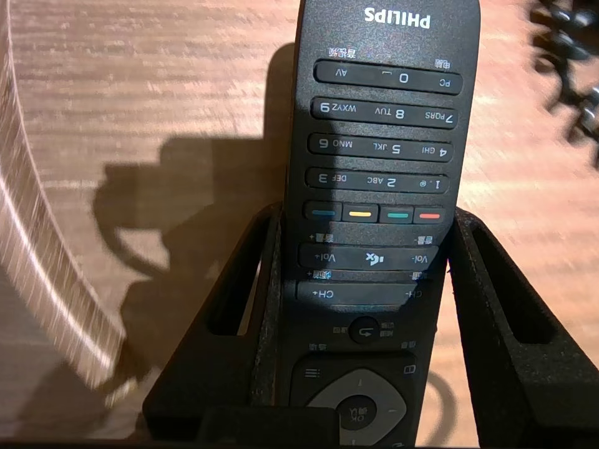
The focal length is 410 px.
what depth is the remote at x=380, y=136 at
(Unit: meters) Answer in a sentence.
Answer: In camera coordinates, the remote at x=380, y=136 has a depth of 0.089 meters.
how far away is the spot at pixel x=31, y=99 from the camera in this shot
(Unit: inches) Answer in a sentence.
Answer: The distance between the lens and the spot at pixel x=31, y=99 is 6.3 inches.
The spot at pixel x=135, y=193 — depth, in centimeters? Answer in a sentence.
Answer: Relative to the camera, the spot at pixel x=135, y=193 sits at a depth of 16.6 centimeters.
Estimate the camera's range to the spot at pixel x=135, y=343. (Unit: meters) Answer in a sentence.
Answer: In this image, the depth of the spot at pixel x=135, y=343 is roughly 0.169 meters.
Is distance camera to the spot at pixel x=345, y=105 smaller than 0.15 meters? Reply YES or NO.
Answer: YES
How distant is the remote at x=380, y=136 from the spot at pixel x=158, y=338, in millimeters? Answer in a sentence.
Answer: The actual distance between the spot at pixel x=158, y=338 and the remote at x=380, y=136 is close to 129 millimeters.
